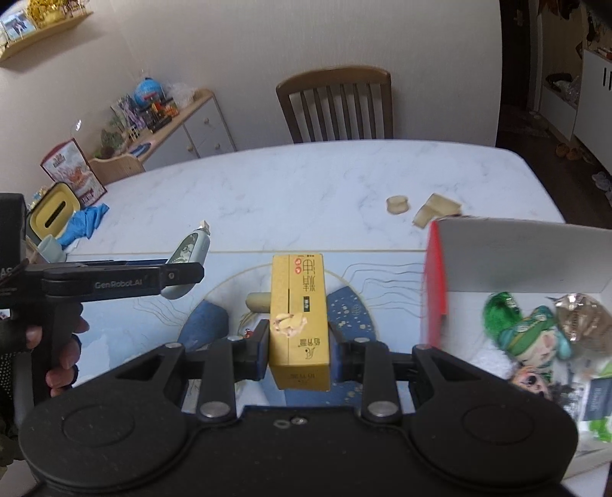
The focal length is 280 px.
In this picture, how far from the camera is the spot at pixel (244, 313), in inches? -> 13.5 in
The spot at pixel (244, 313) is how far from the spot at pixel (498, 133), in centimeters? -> 249.3 cm
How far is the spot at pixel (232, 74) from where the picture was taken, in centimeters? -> 103.6 cm
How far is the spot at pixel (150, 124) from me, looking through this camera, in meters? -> 0.967 m
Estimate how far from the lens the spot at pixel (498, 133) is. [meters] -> 1.763 m
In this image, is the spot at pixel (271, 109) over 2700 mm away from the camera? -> no
